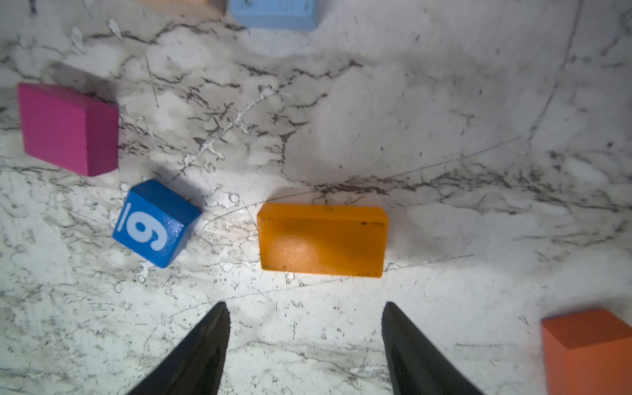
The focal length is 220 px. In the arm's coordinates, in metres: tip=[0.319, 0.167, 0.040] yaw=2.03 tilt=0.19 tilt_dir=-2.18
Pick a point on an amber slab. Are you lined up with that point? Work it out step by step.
Amber slab: at (323, 239)
Spot straight below the gripper: (309, 271)
Offset right in the picture: about 0.007 m
Offset up in the picture: about 0.028 m
Picture right, in the arm's axes = (cos(yaw), sin(yaw)) = (cos(2.03), sin(2.03)) = (-0.443, 0.896)
Picture up, in the arm's axes = (-sin(yaw), cos(yaw)) = (-0.896, -0.443)
Move = offset right * picture right + offset up * picture up = 0.007 * (-0.443, 0.896) + 0.028 * (-0.896, -0.443) = (-0.028, -0.006) m
Goal = tip + move = (0.319, 0.167) + (-0.028, -0.006) = (0.291, 0.161) m
Length of the move = sqrt((-0.028)^2 + (-0.006)^2) = 0.029 m
Lined up (within 0.02 m)? 0.029 >= 0.02, so no
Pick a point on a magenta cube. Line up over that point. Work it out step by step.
Magenta cube: at (68, 130)
Spot straight below the gripper: (309, 271)
Offset right in the picture: about -0.101 m
Offset up in the picture: about 0.071 m
Picture right, in the arm's axes = (cos(yaw), sin(yaw)) = (cos(2.03), sin(2.03)) = (-0.443, 0.896)
Picture up, in the arm's axes = (-sin(yaw), cos(yaw)) = (-0.896, -0.443)
Move = offset right * picture right + offset up * picture up = -0.101 * (-0.443, 0.896) + 0.071 * (-0.896, -0.443) = (-0.019, -0.122) m
Goal = tip + move = (0.319, 0.167) + (-0.019, -0.122) = (0.300, 0.045) m
Length of the move = sqrt((-0.019)^2 + (-0.122)^2) = 0.123 m
Lined up already (within 0.02 m)? 0.123 >= 0.02, so no
